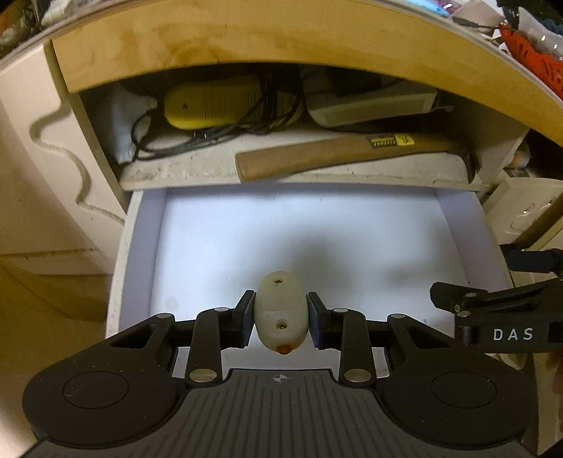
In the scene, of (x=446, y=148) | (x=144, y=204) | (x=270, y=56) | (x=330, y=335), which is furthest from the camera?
(x=446, y=148)

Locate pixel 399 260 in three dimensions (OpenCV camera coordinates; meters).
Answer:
(0.149, 0.029, 0.302)

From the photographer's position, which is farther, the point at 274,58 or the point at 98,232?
the point at 98,232

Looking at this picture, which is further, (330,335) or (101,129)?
(101,129)

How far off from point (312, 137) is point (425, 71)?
0.511ft

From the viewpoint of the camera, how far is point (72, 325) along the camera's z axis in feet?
0.93

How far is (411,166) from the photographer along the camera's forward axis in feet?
0.88

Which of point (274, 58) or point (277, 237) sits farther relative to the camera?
point (277, 237)

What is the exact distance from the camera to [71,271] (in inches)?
13.77

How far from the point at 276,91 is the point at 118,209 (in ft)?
0.67

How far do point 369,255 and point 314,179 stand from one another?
120 mm

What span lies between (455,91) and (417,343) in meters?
0.19

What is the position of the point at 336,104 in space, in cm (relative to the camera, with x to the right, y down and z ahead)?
(6.1, -14.3, 25.3)

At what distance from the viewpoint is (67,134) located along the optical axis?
0.483 ft

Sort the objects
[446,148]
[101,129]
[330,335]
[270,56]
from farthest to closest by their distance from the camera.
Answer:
[446,148]
[101,129]
[270,56]
[330,335]

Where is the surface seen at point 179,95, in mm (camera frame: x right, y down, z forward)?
(-96, -136, 212)

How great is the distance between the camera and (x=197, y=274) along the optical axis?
0.909 ft

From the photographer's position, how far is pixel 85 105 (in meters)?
0.15

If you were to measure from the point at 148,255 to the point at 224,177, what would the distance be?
0.12m

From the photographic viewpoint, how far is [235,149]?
0.848 feet

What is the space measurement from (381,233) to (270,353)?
0.20 metres

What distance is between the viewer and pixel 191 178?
236 millimetres

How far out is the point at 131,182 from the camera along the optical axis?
0.751ft
